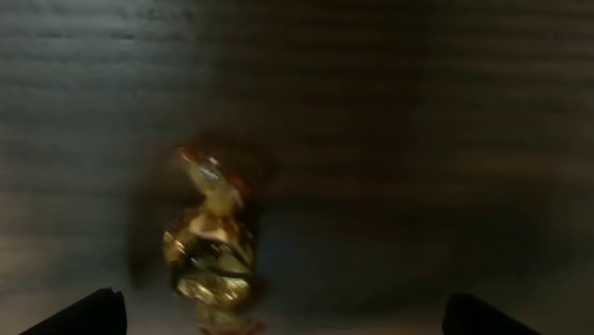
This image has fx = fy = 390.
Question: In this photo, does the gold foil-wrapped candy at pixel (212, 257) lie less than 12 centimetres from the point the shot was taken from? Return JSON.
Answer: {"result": true}

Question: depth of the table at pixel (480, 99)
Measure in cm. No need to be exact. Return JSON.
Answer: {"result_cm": 9}

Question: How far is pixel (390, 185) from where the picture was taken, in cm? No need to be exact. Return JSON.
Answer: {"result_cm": 10}

